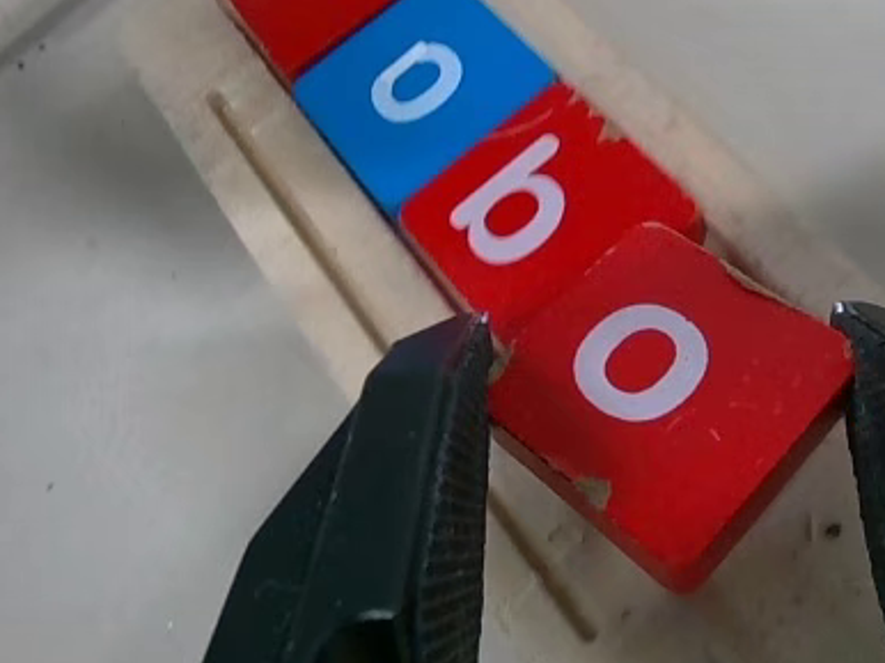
width across the blue block:
0.032 m
